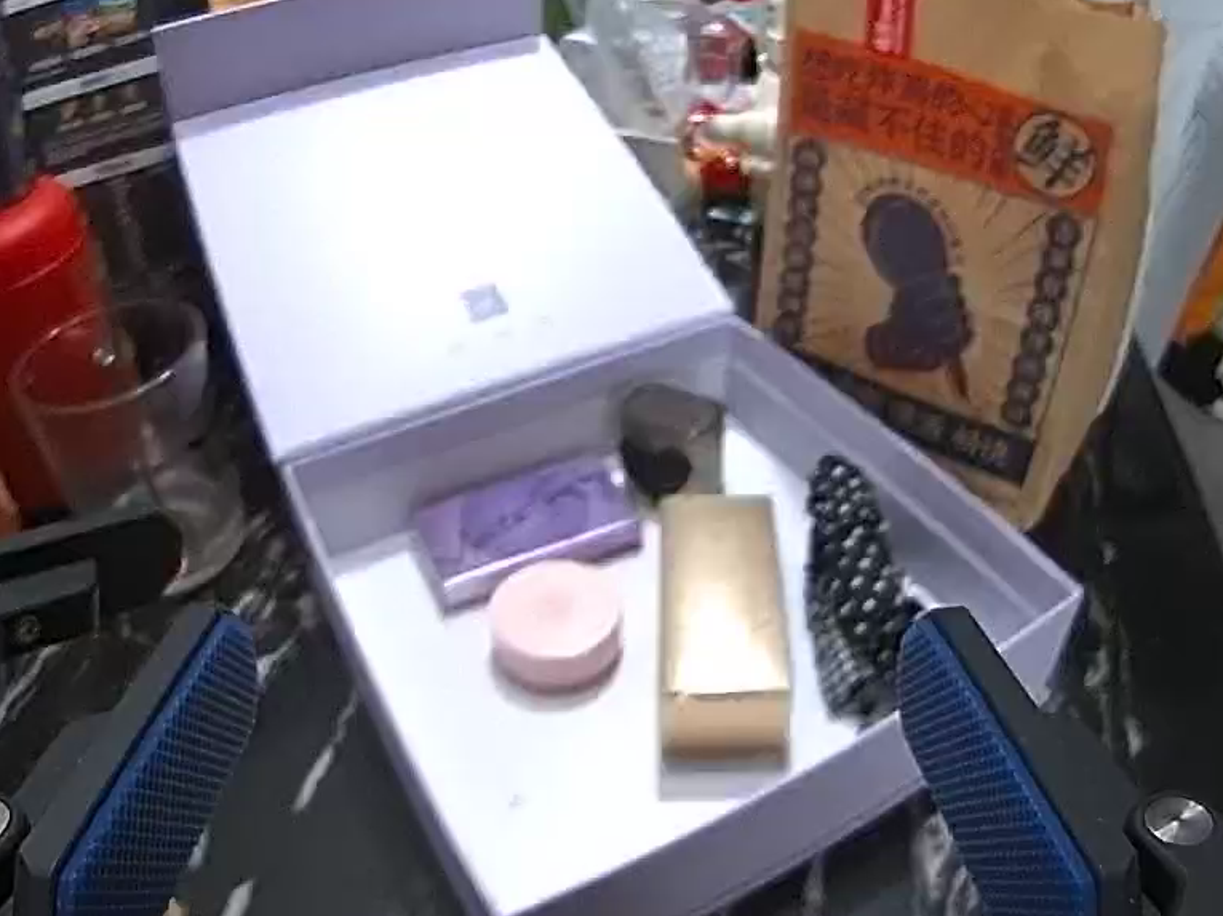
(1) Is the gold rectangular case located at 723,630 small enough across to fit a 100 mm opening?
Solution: Yes
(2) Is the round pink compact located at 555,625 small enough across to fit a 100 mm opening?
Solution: Yes
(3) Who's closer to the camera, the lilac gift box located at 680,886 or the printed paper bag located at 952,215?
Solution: lilac gift box
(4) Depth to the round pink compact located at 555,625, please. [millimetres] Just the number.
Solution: 353
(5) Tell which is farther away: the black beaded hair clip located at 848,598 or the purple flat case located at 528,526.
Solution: purple flat case
